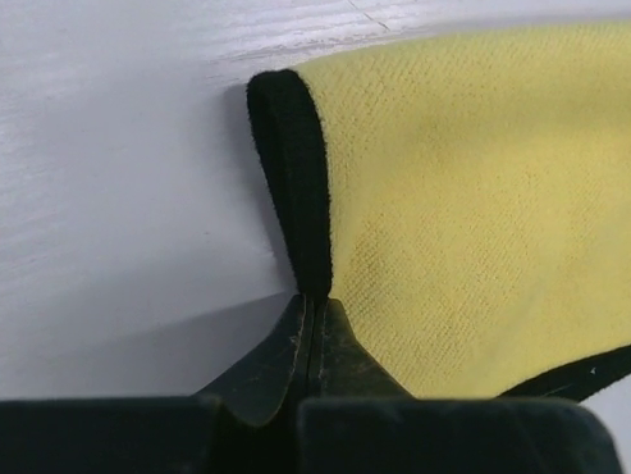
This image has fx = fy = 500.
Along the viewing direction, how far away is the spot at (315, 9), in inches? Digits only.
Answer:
5.3
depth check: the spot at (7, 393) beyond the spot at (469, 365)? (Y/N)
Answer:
N
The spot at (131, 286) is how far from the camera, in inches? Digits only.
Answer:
5.1
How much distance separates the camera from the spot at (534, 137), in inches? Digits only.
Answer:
6.1
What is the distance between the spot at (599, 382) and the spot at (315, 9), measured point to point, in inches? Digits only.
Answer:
6.9
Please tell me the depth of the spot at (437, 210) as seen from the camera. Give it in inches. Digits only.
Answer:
5.9
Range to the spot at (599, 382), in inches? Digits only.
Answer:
7.6
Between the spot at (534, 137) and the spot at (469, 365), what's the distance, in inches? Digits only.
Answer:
3.0
